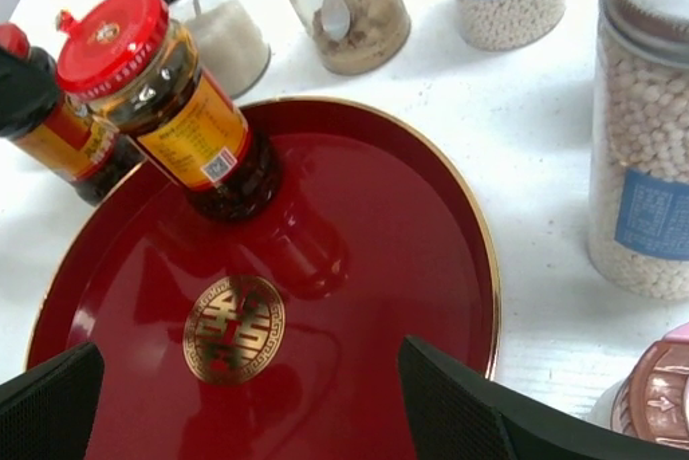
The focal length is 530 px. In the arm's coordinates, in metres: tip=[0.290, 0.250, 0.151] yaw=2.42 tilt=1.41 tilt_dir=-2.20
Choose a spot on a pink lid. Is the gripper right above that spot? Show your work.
Pink lid: pixel (660, 392)
Where the gripper would land: (387, 440)
Gap right in the picture ≈ 0.094 m
Gap up in the picture ≈ -0.019 m (as if seen from straight overhead; perspective puts the point's pixel above the landing spot)
Picture right, in the arm's axes = (cos(yaw), sin(yaw)) = (cos(2.42), sin(2.42)) = (-0.751, 0.661)
Picture up, in the arm's axes = (-sin(yaw), cos(yaw)) = (-0.661, -0.751)
Move = gap right × picture right + gap up × picture up = 0.094 × (-0.751, 0.661) + (-0.019) × (-0.661, -0.751) = (-0.058, 0.076) m
Goal = tip + move = (0.290, 0.250) + (-0.058, 0.076) = (0.232, 0.326) m
Distance to move = √((-0.058)² + 0.076²) = 0.096 m
Lined up (within 0.02 m)? 0.096 ≥ 0.02, so no
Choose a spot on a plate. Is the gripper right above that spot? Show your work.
Plate: pixel (371, 291)
Where the gripper would land: (387, 440)
Gap right in the picture ≈ 0.001 m
Gap up in the picture ≈ 0.077 m
Picture right, in the arm's axes = (cos(yaw), sin(yaw)) = (cos(2.42), sin(2.42)) = (-0.751, 0.661)
Picture up, in the arm's axes = (-sin(yaw), cos(yaw)) = (-0.661, -0.751)
Move = gap right × picture right + gap up × picture up = 0.001 × (-0.751, 0.661) + 0.077 × (-0.661, -0.751) = (-0.052, -0.057) m
Goal = tip + move = (0.290, 0.250) + (-0.052, -0.057) = (0.238, 0.193) m
Distance to move = √((-0.052)² + (-0.057)²) = 0.077 m
Lined up (within 0.02 m)? 0.077 ≥ 0.02, so no
